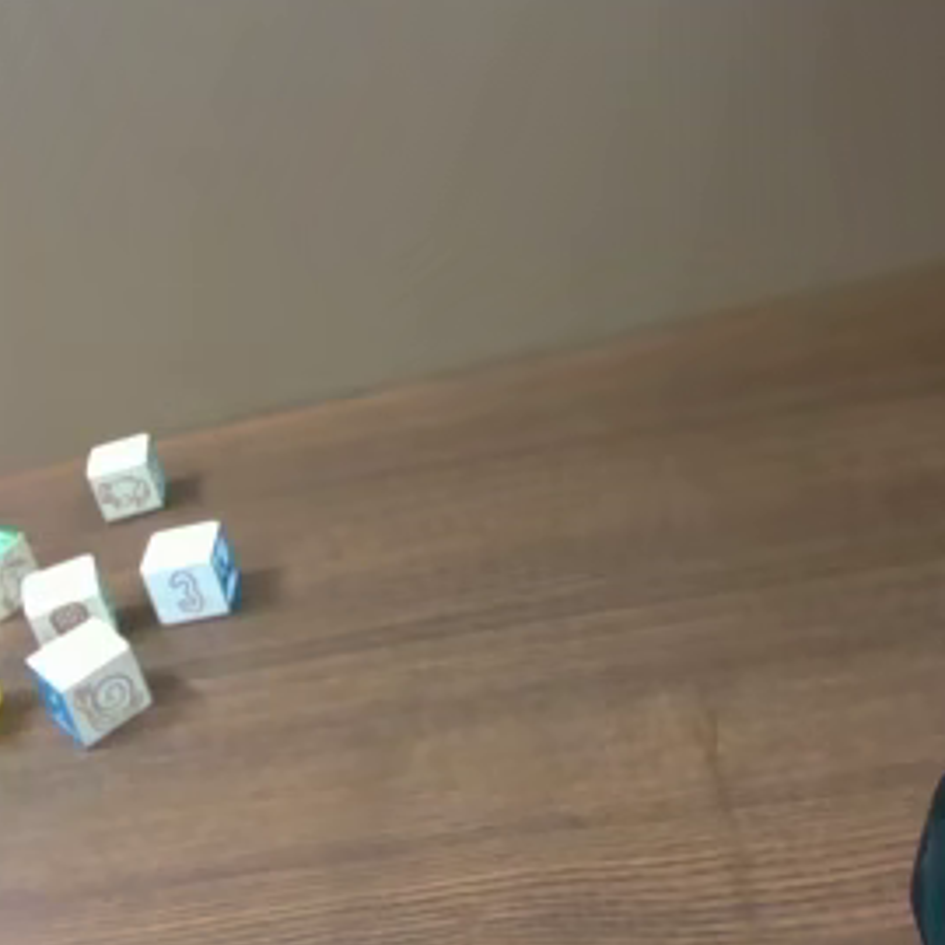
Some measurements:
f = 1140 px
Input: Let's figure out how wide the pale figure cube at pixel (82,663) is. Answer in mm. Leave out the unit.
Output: 35
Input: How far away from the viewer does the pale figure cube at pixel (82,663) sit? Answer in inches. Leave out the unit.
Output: 16.0
